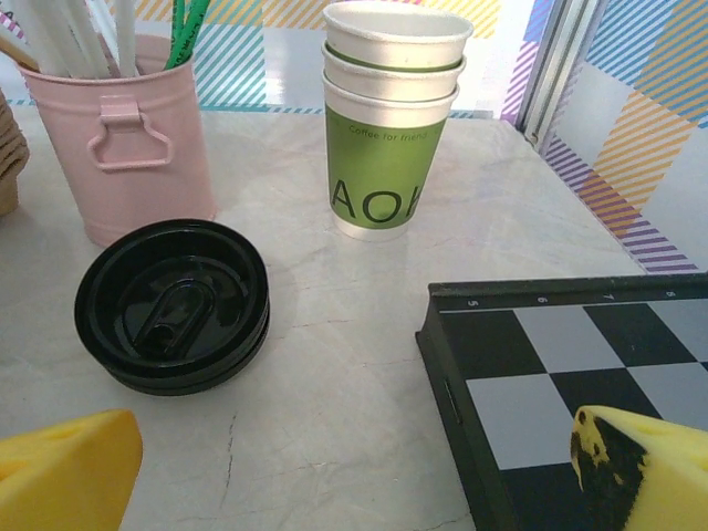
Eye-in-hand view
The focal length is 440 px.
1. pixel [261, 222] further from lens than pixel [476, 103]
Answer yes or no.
No
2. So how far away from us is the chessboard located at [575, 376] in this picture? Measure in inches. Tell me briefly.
Looks like 7.7 in.
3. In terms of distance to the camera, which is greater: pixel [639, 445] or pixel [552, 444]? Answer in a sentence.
The farther one is pixel [552, 444].
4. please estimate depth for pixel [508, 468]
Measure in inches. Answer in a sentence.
It's about 6.4 in away.
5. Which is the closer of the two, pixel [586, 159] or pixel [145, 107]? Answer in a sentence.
Pixel [145, 107] is in front.
